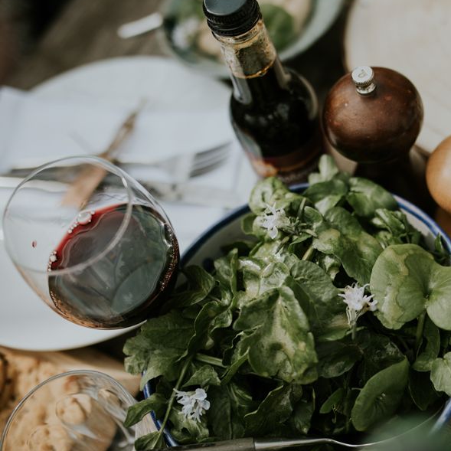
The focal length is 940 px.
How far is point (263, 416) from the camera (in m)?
0.481
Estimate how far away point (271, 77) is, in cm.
55.7
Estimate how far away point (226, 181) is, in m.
0.661
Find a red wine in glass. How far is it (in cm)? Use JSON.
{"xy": [114, 266], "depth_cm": 48.8}
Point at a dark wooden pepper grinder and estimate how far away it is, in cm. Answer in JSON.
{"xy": [379, 129], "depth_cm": 52.8}
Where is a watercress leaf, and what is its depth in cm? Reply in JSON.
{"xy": [425, 288], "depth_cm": 48.6}
